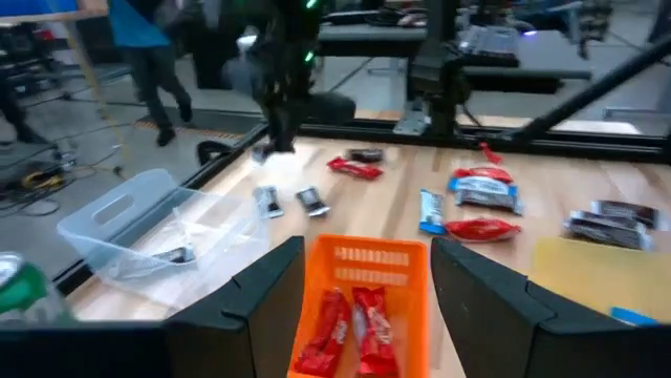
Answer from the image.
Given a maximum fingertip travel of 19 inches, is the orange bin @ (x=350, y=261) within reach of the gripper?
Yes
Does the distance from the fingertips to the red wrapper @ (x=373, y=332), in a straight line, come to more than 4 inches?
Yes
